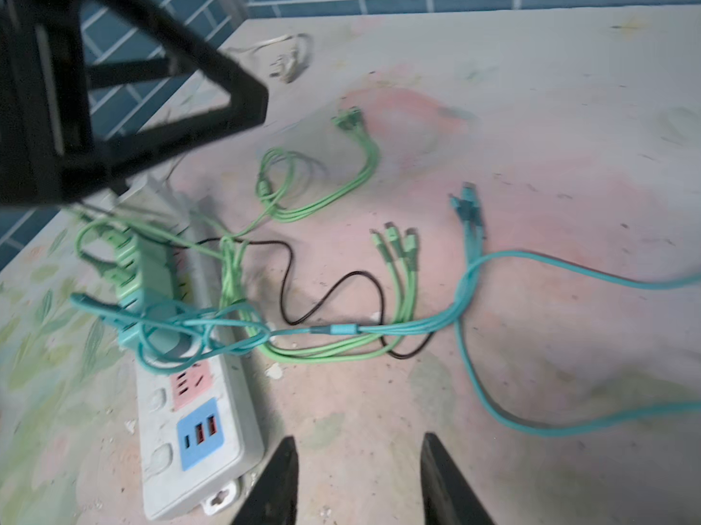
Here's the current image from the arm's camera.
Operator: How far is the white power strip at column 194, row 443 beyond where the jaws currently end, along the gripper axis? Report lengths in metres. Just the number.
Robot: 0.089
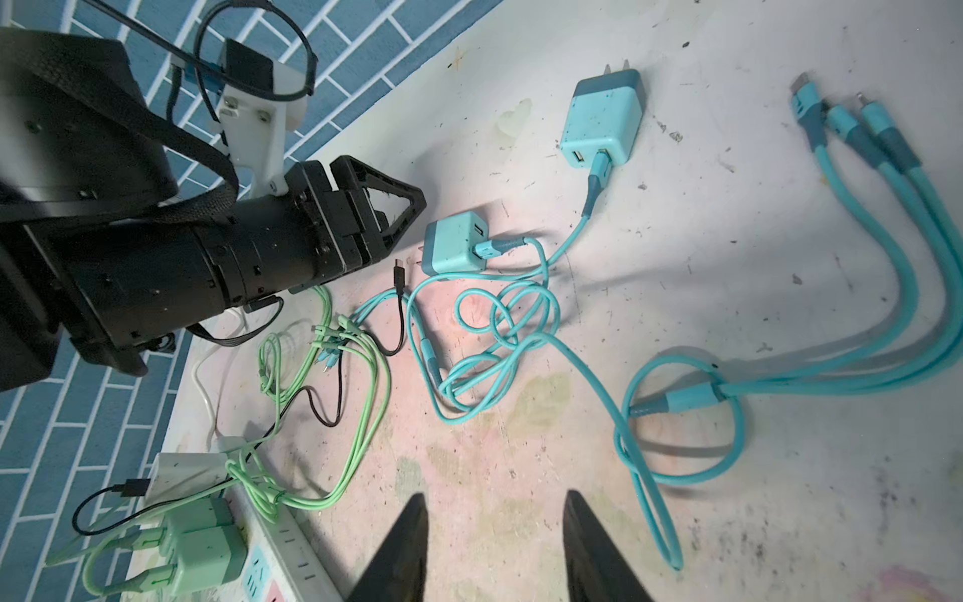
Operator: How far is the small teal plug at column 455, row 250 beyond where the jaws currently end, along the gripper axis? Report lengths in metres. Just the number.
Robot: 0.176
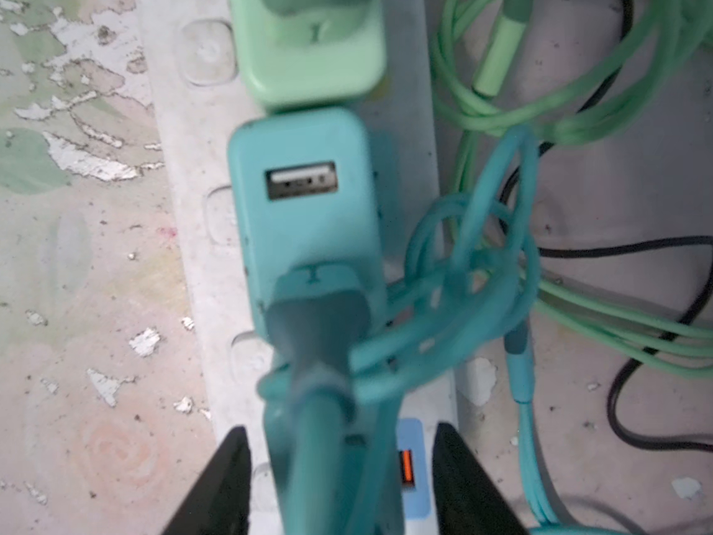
Operator: How far is the white power strip at column 181, row 89 beyond where the jaws currently end, along the gripper axis? Report lengths in metres. Just the number.
Robot: 0.047
